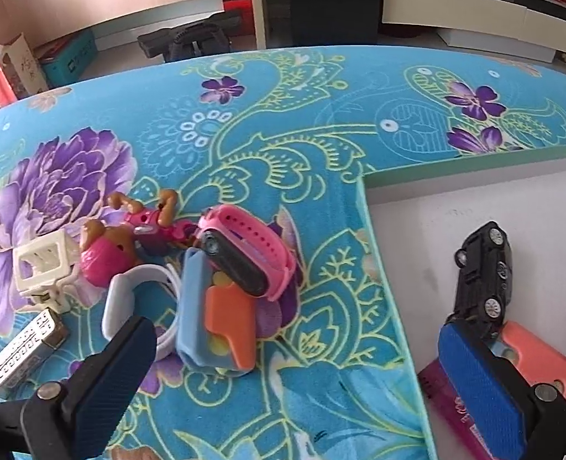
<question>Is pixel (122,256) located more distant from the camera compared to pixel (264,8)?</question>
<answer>no</answer>
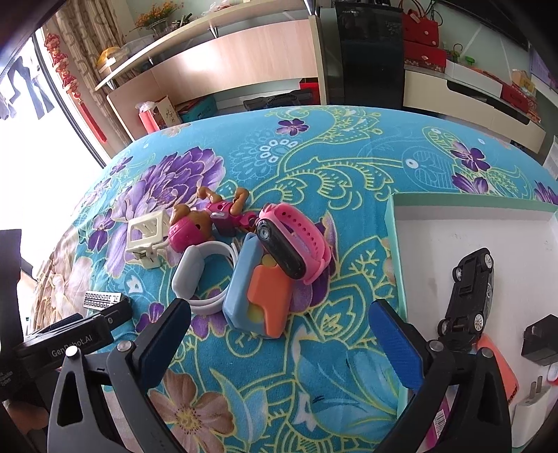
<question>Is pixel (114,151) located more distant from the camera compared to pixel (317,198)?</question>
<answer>yes</answer>
